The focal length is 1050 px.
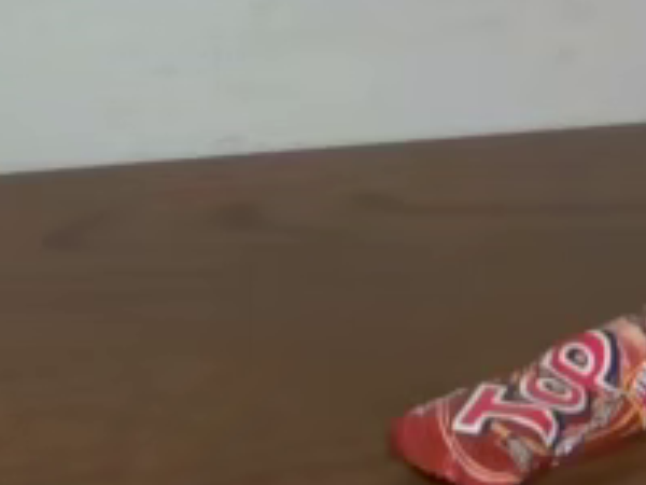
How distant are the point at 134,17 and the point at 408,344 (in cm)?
24.6

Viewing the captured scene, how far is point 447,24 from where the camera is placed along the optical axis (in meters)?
0.619

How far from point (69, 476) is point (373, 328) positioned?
15.4cm

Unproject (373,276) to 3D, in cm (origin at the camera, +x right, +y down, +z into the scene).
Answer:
(2.1, 1.6, 49.9)

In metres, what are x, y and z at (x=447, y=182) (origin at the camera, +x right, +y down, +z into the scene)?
(0.062, -0.031, 0.593)

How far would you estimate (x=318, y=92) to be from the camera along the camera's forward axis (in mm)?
618

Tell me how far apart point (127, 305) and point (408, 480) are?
160 mm

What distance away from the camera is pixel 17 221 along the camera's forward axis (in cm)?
53.7

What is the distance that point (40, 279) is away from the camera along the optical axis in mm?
485

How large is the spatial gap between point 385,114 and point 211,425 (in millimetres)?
290

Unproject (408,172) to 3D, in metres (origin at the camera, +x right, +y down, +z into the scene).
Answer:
(0.043, -0.037, 0.602)

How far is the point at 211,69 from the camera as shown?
59.6 cm

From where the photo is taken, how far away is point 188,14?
0.578 m

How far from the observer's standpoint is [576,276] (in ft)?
1.656

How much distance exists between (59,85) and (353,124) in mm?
172

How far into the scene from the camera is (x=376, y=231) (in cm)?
54.0

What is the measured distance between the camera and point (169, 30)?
0.580 meters
